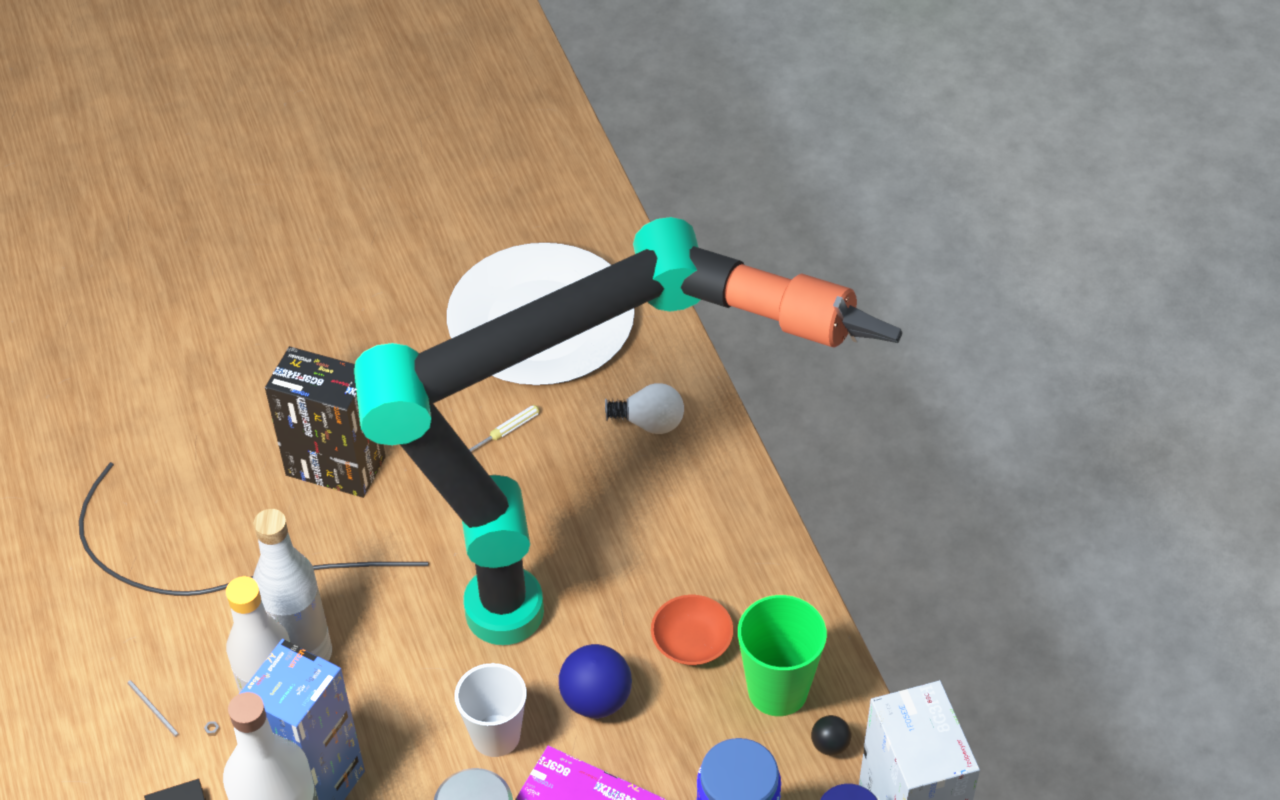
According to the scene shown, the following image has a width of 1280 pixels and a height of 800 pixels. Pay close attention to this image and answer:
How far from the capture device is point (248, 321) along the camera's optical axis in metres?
2.473

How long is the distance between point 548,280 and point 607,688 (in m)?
0.597

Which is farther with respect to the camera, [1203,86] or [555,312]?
[1203,86]

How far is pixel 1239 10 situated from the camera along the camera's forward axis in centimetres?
411.6

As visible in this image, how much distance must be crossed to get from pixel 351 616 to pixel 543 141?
2.372 feet

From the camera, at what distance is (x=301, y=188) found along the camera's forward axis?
260.7cm

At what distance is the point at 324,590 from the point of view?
223.8 cm

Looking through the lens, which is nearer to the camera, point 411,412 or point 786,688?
point 411,412

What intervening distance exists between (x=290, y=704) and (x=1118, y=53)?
8.598ft

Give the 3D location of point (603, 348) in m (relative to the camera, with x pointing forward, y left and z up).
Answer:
(2.423, 0.042, 0.059)

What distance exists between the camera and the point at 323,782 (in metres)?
2.019

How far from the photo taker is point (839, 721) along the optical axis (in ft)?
6.853

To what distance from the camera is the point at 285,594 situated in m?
2.060

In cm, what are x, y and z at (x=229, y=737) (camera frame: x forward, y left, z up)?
(212.9, 41.1, -33.8)

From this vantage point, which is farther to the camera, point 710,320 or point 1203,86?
point 1203,86

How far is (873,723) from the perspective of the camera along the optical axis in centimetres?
195.5

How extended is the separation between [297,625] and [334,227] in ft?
2.083
